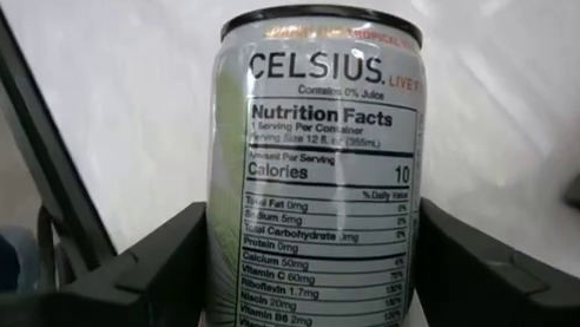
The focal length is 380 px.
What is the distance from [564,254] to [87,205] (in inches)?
7.43

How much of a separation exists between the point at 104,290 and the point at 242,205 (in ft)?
0.11

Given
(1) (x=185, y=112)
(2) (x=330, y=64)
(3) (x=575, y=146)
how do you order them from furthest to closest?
1. (1) (x=185, y=112)
2. (3) (x=575, y=146)
3. (2) (x=330, y=64)

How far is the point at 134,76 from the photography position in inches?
6.76

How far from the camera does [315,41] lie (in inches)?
3.08

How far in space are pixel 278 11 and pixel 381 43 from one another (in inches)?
0.91

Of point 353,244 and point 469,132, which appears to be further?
point 469,132

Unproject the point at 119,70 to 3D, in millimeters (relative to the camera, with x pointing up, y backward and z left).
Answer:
(44, -174, 80)

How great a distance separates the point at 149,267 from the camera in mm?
65

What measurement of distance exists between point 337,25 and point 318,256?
0.158 ft

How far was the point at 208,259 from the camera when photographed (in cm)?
8.4

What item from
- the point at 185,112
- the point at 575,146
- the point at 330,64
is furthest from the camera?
the point at 185,112

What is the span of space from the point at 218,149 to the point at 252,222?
20 millimetres

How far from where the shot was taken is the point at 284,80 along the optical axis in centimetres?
7.9

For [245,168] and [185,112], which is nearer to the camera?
[245,168]

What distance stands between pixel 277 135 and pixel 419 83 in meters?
0.04

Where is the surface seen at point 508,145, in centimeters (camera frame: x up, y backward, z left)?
(0.6, -13.9, -7.8)

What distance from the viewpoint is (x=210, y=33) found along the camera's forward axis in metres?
0.17

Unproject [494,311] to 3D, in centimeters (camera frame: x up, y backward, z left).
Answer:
(-2.5, -6.7, -3.5)

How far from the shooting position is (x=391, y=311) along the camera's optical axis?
8.4 cm

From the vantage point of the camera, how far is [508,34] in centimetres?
14.2

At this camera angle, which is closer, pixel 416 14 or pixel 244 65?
pixel 244 65

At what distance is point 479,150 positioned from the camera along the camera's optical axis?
141mm
